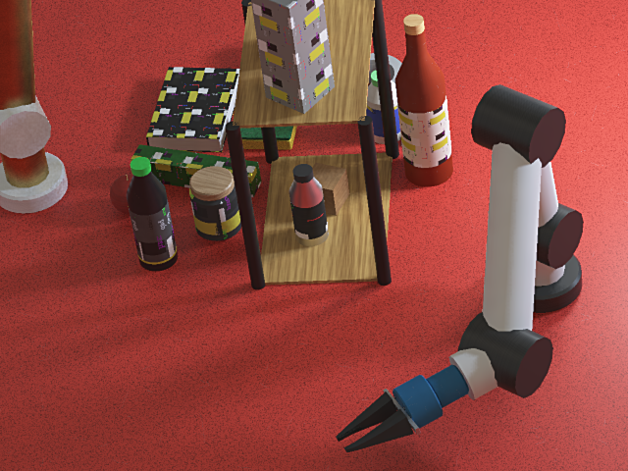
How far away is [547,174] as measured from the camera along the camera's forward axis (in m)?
4.011

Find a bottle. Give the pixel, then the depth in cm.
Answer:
(308, 207), 426.3 cm

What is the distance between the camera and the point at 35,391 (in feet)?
13.631

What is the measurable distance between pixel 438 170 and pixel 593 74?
0.354 metres

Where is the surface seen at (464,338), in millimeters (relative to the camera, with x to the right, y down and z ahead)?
(209, 142, 3909)

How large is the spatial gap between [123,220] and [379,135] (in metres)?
0.429

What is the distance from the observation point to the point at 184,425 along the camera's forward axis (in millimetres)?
4070

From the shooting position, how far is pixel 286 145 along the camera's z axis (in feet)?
14.738

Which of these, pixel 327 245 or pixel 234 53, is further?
pixel 234 53

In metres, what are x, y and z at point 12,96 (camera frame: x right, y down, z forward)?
(-0.463, -0.213, 4.323)

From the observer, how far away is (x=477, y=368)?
3883mm

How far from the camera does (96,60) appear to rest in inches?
185.98

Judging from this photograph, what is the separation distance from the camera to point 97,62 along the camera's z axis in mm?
4720

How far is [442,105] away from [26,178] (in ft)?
2.197

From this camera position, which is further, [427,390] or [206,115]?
[206,115]

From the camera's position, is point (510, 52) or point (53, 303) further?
point (510, 52)

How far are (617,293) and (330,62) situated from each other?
0.555m

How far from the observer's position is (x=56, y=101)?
4.654 meters
